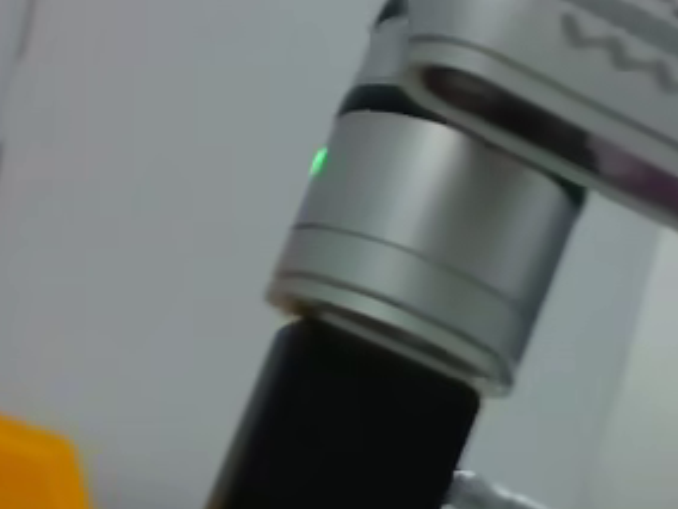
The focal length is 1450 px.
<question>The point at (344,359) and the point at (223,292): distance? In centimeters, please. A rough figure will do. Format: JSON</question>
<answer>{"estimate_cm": 59}</answer>
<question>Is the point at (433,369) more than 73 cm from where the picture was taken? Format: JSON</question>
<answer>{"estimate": false}</answer>
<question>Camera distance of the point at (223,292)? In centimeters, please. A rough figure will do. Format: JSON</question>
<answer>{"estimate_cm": 90}</answer>
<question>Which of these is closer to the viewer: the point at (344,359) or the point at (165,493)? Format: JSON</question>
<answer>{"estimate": "point at (344,359)"}</answer>
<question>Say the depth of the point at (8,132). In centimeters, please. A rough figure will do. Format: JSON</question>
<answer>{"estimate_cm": 92}</answer>
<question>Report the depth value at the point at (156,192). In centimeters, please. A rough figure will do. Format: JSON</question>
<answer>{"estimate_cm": 90}</answer>
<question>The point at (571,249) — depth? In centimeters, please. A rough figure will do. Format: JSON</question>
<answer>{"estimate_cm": 87}</answer>
